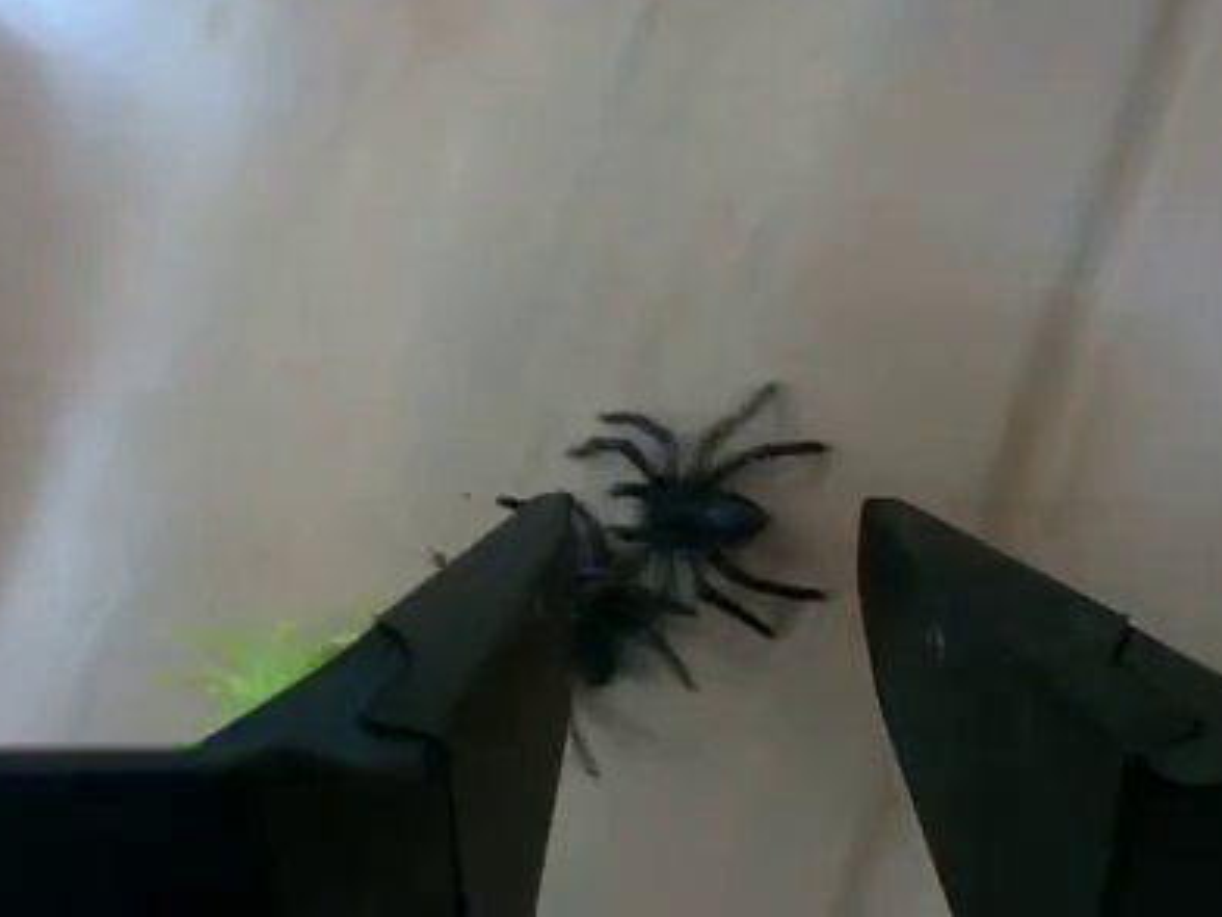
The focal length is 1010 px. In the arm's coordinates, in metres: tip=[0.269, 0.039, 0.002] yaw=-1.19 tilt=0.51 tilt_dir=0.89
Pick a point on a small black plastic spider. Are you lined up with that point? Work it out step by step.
Small black plastic spider: at (696, 509)
Going straight down, the gripper lands at: (740, 533)
Error right in the picture ≈ -0.005 m
Error up in the picture ≈ 0.003 m
Picture right, in the arm's axes = (cos(yaw), sin(yaw)) = (cos(-1.19), sin(-1.19)) = (0.372, -0.928)
Picture up, in the arm's axes = (-sin(yaw), cos(yaw)) = (0.928, 0.372)
Move = error right · picture right + error up · picture up = -0.005 · (0.372, -0.928) + 0.003 · (0.928, 0.372) = (0.001, 0.006) m
Target = tip + move = (0.269, 0.039) + (0.001, 0.006) = (0.270, 0.045) m
Distance to move = √(0.001² + 0.006²) = 0.006 m
Lined up (within 0.02 m)? 0.006 < 0.02, so yes
